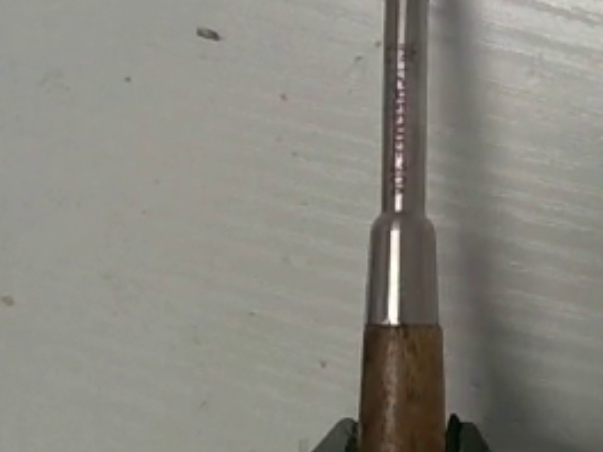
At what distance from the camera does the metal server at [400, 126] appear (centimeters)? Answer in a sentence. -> In camera coordinates, the metal server at [400, 126] has a depth of 12.2 cm.
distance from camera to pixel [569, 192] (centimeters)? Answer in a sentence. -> Pixel [569, 192] sits 13.5 cm from the camera.
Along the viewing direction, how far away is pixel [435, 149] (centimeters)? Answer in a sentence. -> In this image, the depth of pixel [435, 149] is roughly 14.3 cm.
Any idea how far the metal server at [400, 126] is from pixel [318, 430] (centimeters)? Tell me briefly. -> Straight-line distance, the metal server at [400, 126] to pixel [318, 430]: 6.2 cm.
